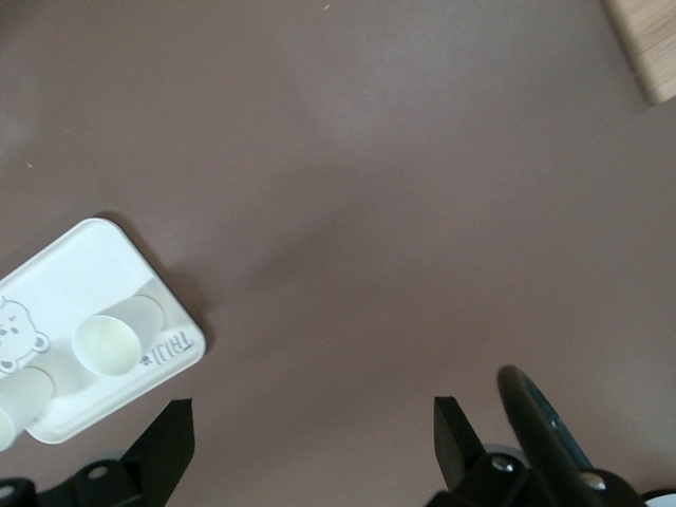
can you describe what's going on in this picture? it's a view down onto a smooth brownish surface, with a white tray at the left edge that has a cartoon bear and some lettering on it. a couple of white cups are lying on the tray, and a bit of light wood pokes in at the top right corner. black gripper parts show along the bottom.
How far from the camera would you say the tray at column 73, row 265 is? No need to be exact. 50 centimeters
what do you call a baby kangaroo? a joey
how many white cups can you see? two
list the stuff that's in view a white tray with a bear drawing, two white cups, a piece of light wood and some black gripper parts on a brownish surface.
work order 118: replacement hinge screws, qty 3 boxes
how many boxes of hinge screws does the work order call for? 3 boxes
